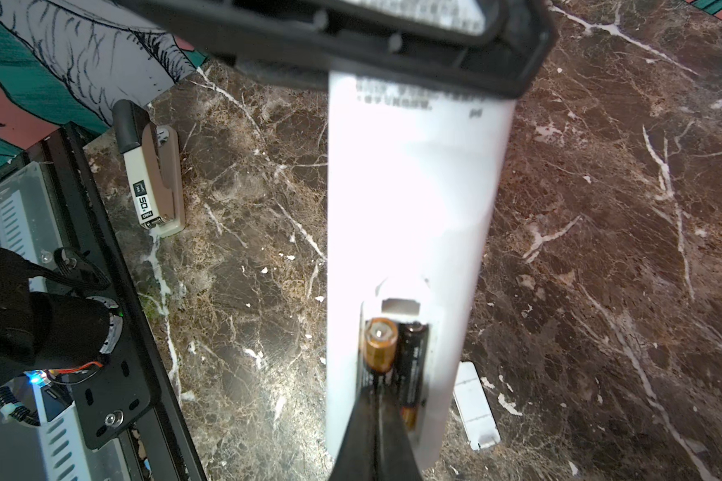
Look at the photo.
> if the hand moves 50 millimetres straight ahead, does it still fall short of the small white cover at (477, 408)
Yes
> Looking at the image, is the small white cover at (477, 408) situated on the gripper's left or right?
Right
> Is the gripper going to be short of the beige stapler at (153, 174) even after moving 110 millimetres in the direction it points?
Yes
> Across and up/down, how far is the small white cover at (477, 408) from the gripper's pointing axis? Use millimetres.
Right by 91 millimetres, then down by 136 millimetres
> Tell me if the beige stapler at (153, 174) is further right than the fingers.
No
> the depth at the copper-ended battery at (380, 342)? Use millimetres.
Approximately 83 millimetres
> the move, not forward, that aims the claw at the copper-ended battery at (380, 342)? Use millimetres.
Right by 3 millimetres, then up by 25 millimetres
